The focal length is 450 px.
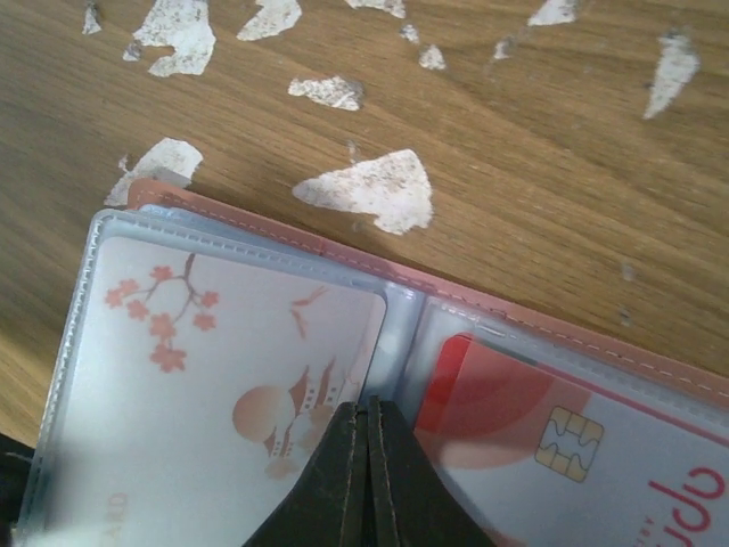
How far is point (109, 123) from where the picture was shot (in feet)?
0.43

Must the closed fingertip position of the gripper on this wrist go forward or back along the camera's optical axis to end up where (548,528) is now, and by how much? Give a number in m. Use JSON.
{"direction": "back", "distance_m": 0.017}

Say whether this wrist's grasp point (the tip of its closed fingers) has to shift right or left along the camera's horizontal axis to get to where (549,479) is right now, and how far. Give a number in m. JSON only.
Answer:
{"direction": "right", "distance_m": 0.032}

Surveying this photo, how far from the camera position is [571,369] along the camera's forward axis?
3.15 inches

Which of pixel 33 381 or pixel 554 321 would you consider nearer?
pixel 554 321

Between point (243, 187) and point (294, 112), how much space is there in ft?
0.07

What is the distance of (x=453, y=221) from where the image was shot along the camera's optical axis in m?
0.09

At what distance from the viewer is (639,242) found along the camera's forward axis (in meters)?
0.08

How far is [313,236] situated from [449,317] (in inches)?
1.48

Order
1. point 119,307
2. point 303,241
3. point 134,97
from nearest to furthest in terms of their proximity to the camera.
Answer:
1. point 119,307
2. point 303,241
3. point 134,97

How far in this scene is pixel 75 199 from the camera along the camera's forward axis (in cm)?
13.7

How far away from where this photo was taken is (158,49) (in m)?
0.12

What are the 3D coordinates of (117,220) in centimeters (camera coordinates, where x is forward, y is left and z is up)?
(7.8, 4.4, 1.0)

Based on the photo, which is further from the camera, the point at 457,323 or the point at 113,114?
the point at 113,114

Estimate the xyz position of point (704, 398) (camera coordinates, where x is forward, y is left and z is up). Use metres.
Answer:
(0.077, -0.059, -0.022)

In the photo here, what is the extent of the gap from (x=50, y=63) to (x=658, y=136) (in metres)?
0.17

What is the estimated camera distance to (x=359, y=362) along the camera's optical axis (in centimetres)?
9.2

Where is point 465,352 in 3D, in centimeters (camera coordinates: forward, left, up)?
(8.6, -1.9, -1.5)

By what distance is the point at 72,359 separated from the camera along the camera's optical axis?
77 millimetres

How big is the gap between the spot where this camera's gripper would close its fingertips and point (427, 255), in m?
0.04

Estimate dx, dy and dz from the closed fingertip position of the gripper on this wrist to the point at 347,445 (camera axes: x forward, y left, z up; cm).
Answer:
(-2.2, 0.4, 0.5)

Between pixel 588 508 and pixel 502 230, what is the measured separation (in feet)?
0.17

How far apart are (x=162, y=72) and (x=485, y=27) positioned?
87mm

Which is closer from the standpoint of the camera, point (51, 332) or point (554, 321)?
point (554, 321)

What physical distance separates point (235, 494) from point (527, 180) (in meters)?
0.09

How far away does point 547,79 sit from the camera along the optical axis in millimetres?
87

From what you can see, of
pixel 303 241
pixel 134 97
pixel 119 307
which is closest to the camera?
pixel 119 307
